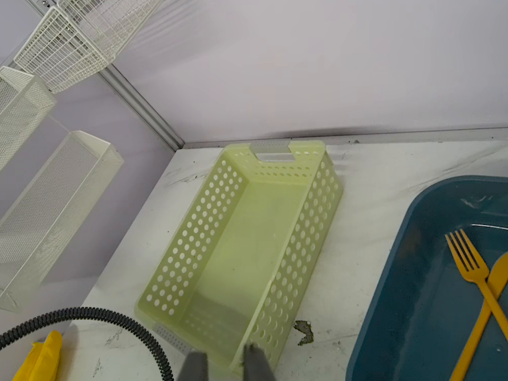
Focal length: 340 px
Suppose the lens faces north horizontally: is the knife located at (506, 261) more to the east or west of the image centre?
East
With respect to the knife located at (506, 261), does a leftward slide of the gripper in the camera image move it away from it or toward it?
Away from it
